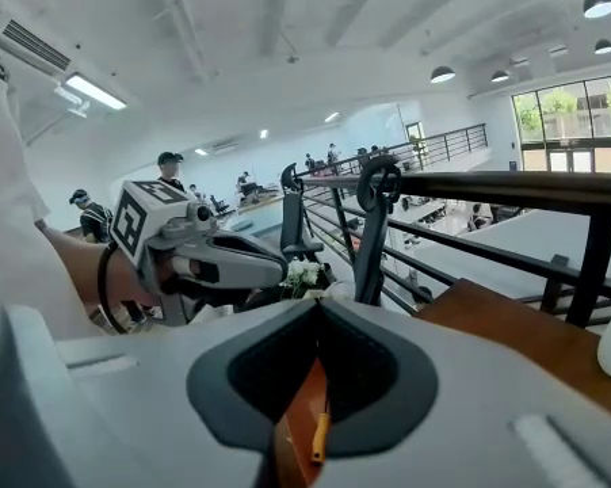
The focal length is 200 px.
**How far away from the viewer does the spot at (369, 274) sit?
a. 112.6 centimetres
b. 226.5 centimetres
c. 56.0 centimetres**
c

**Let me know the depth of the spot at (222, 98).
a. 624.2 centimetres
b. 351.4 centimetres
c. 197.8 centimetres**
b

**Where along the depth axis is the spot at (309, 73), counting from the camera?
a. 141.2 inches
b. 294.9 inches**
a

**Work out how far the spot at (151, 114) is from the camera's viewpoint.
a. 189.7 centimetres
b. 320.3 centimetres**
b

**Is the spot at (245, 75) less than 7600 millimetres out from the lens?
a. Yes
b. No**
a

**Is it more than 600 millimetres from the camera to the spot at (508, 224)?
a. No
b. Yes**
b

